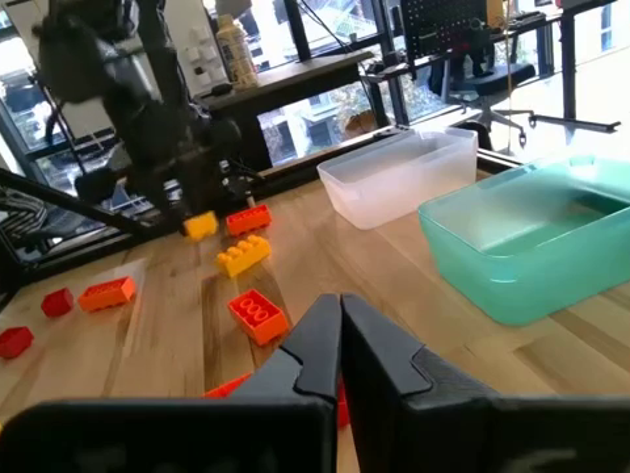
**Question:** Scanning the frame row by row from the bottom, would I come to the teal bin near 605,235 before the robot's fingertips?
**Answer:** No.

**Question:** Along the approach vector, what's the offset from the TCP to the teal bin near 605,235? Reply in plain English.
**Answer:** The approach depth from the fingertips to the teal bin near 605,235 is about 180mm.

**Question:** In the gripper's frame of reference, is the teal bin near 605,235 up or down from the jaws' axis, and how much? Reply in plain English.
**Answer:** The TCP, moving up or down in the gripper's own frame to center on the teal bin near 605,235, needs to go 46mm down.

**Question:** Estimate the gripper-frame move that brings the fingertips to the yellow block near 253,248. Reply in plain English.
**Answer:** The fingertips will meet the yellow block near 253,248 after a gripper-frame move of 72mm left, 147mm down and 402mm forward.

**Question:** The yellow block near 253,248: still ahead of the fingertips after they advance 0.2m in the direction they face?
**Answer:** Yes

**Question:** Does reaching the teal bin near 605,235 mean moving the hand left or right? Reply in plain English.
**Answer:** Aligning the TCP with the teal bin near 605,235 requires a shift to the right.

